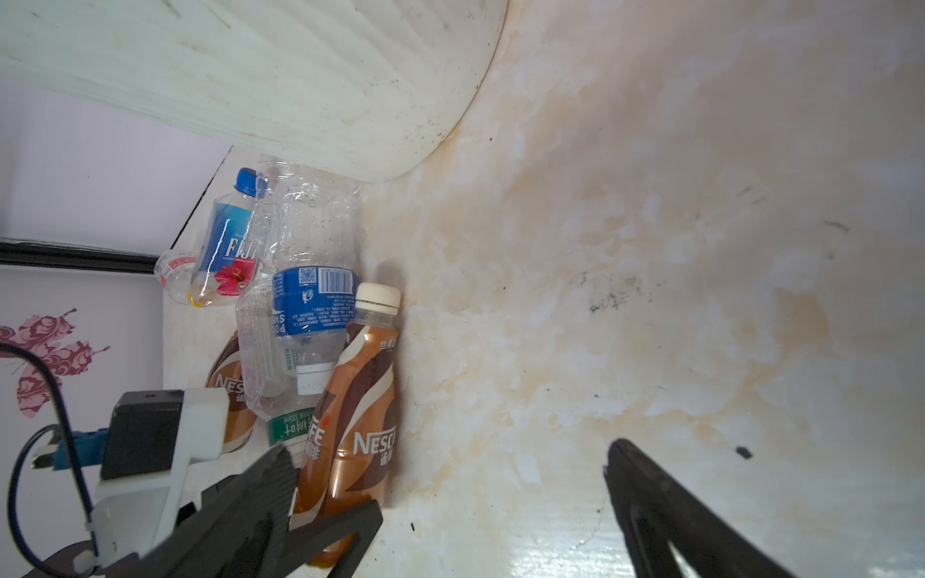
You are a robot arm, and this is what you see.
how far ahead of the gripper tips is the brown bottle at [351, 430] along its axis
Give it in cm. 8.2 cm.
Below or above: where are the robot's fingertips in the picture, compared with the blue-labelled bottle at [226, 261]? Below.
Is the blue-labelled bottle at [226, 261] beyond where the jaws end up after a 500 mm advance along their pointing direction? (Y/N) N.
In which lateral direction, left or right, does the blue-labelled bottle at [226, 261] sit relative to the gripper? Left.
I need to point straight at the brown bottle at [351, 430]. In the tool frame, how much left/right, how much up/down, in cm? Left by 6.5 cm and down by 8.7 cm.
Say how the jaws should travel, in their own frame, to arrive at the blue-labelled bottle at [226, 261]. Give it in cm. Left by 28.1 cm, down by 7.5 cm and forward by 30.2 cm.
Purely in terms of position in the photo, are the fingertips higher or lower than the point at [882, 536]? Higher.
